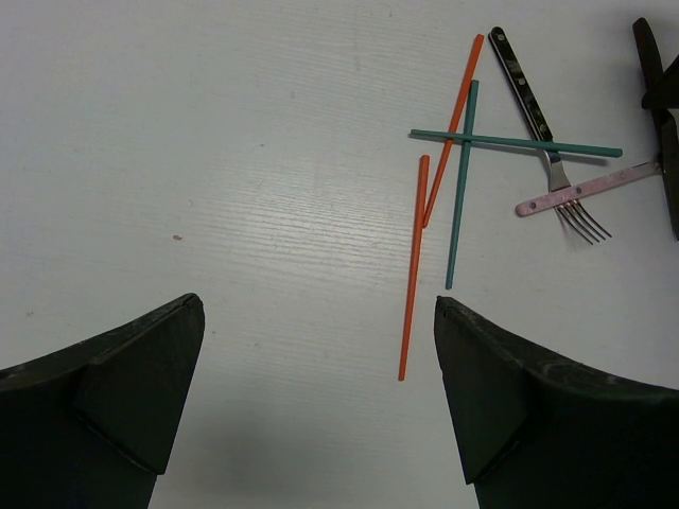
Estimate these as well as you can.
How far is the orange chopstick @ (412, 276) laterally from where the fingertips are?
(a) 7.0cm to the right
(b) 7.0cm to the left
a

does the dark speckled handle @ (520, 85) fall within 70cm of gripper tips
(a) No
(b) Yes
b

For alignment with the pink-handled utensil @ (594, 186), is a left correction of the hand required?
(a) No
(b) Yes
a

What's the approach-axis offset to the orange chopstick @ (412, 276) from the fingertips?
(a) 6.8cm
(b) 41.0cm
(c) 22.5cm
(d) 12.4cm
d

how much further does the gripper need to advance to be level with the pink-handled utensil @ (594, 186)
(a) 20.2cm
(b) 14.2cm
a

